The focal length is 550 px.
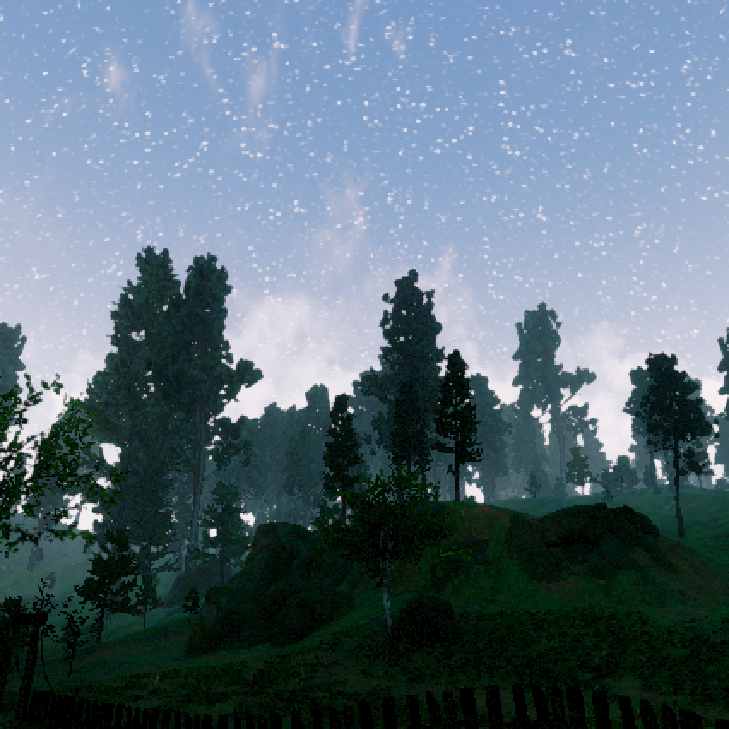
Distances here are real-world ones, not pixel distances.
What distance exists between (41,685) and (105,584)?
1897cm

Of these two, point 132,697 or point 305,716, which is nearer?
point 305,716

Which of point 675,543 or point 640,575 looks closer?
point 640,575

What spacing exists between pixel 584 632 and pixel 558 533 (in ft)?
48.3

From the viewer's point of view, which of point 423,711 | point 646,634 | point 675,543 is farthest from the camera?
point 675,543

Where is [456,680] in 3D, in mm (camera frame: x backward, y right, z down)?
(-23405, 4227, 14657)

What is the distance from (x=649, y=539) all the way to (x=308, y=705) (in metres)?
33.3

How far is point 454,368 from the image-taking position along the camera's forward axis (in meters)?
57.9

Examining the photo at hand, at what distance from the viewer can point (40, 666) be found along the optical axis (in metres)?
51.1

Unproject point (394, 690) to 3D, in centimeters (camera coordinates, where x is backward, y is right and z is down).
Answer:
(-2188, 129, 1407)

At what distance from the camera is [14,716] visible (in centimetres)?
1989

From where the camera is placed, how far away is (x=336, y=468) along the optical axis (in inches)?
2514

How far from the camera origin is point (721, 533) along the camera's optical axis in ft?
203

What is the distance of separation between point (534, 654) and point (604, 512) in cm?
2027

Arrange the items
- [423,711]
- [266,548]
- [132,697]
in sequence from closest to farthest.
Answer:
[423,711]
[132,697]
[266,548]

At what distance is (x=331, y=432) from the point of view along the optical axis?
6697 centimetres

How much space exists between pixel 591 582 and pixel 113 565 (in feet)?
150

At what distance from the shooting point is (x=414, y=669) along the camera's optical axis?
24.9 m

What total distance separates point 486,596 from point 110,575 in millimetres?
39073

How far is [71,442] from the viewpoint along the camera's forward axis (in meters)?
34.2

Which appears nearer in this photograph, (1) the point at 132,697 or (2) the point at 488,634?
(1) the point at 132,697

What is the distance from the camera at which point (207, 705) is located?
65.5ft

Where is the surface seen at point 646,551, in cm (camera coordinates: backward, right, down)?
(-4034, 2227, 1501)
